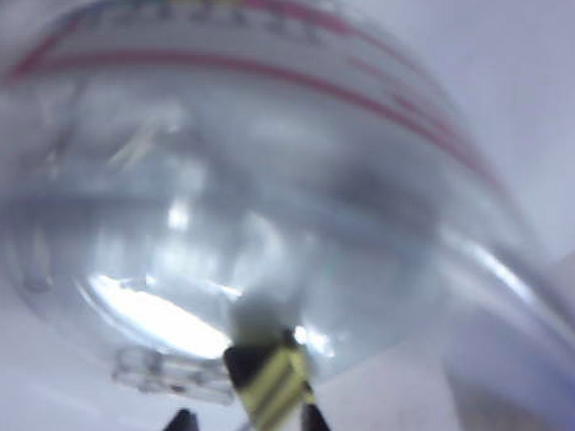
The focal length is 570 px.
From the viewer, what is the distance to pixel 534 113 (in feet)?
0.503

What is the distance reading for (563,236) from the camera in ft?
0.600

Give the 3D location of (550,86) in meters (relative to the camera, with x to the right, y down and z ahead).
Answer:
(0.070, -0.034, 0.148)

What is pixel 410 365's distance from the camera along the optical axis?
0.217m

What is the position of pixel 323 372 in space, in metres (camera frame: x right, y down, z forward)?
(0.013, 0.058, 0.211)

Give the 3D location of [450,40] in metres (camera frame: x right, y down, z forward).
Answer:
(0.040, -0.043, 0.136)

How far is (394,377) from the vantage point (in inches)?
8.78

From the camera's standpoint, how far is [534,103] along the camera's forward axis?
0.495 feet

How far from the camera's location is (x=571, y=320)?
203mm

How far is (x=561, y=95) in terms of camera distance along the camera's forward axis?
0.150 metres

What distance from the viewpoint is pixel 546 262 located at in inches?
7.36

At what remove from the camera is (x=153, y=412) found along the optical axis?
22.4 centimetres
